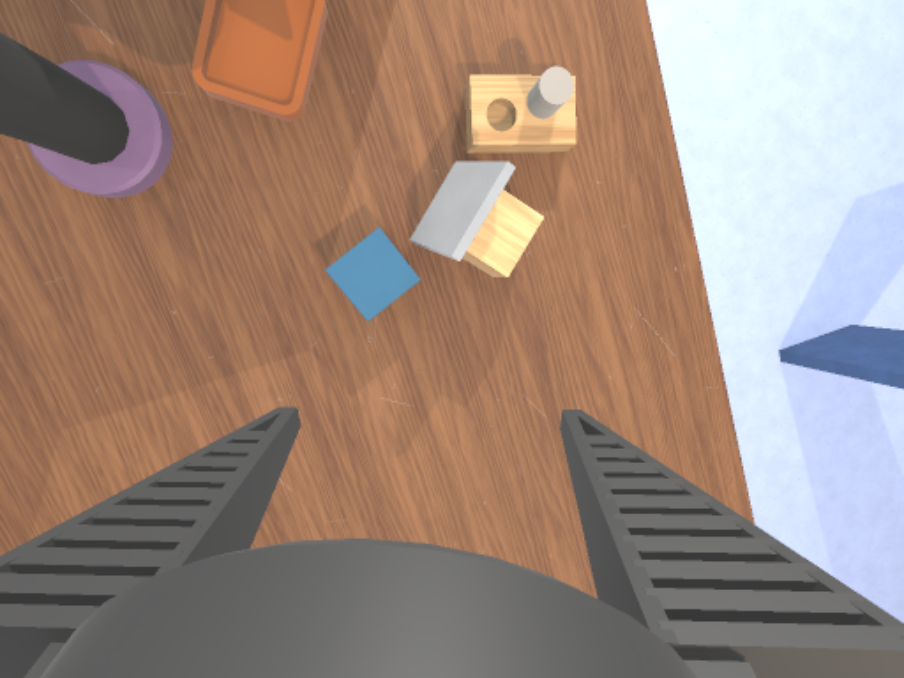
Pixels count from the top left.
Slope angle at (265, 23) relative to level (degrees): 0
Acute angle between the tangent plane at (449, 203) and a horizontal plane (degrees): 67
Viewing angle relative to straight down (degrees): 11
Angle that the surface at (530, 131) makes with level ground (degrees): 0
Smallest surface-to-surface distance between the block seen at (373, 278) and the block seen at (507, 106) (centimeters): 10
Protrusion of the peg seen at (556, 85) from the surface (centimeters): 3
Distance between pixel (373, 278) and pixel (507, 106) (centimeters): 17
